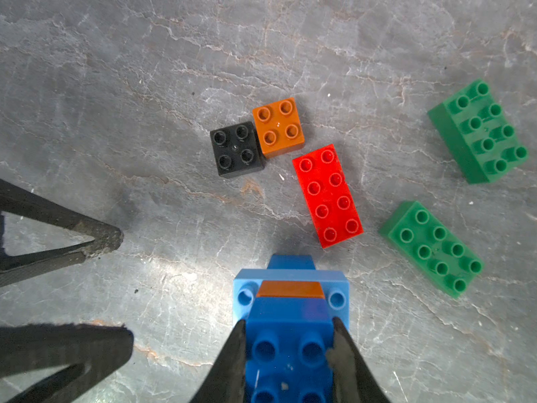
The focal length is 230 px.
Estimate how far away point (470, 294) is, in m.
0.177
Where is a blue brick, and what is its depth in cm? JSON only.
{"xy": [289, 326], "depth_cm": 8.1}
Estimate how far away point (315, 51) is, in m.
0.181
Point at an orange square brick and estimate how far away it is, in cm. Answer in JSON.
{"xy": [278, 123], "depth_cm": 16.1}
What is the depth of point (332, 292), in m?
0.118
